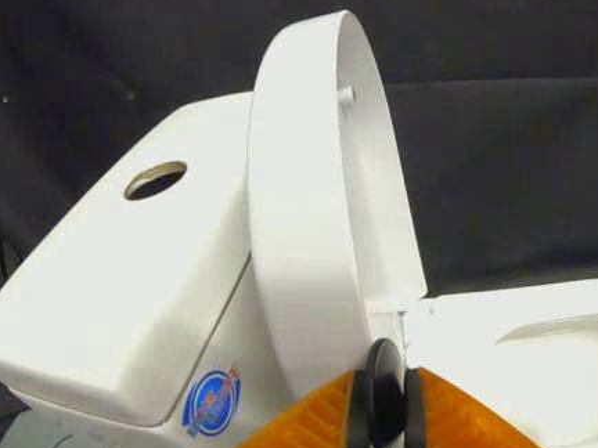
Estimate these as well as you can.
pixel column 487, row 219 distance from lens	819 millimetres.
viewer distance to pixel column 128, row 3	578 millimetres.
pixel column 110, row 89 camera range	692 millimetres.
deeper object, pixel column 288, row 328 vs pixel column 553, row 221	Pixel column 553, row 221.
